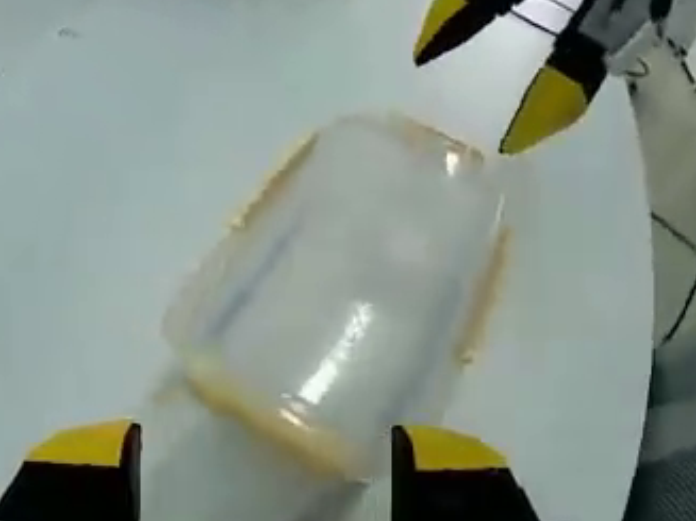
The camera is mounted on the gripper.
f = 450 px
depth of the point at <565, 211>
The point at <565, 211> has a depth from the camera of 35.1 cm.
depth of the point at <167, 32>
The point at <167, 32> has a depth from the camera of 37.6 cm.
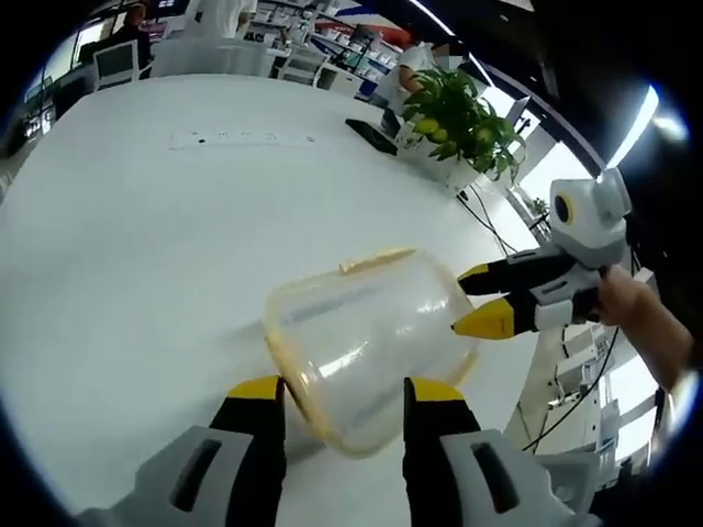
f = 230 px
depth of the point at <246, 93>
The point at <246, 93> has a depth from the camera of 43.6 cm.
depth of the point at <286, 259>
The point at <286, 259> has a depth from the camera of 22.4 cm.
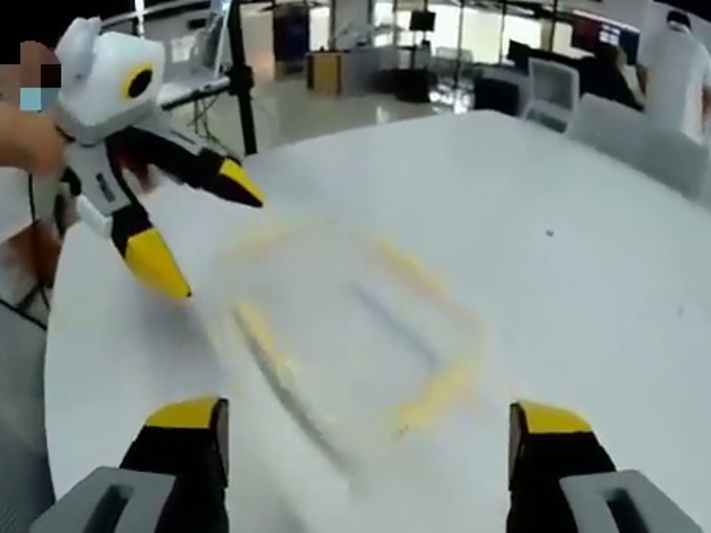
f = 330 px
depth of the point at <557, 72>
The point at <557, 72> has a depth from the camera of 157.8 cm.
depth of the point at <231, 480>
The point at <231, 480> has a depth from the camera of 16.9 cm.
